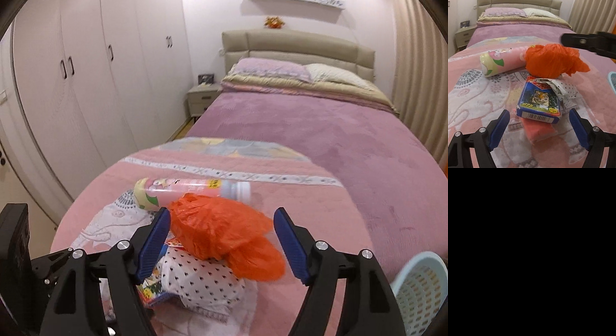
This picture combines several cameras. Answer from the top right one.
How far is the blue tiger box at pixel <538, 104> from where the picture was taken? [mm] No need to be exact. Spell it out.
one hundred twenty-three millimetres

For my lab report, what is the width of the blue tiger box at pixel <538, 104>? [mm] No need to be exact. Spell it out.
fifty-nine millimetres

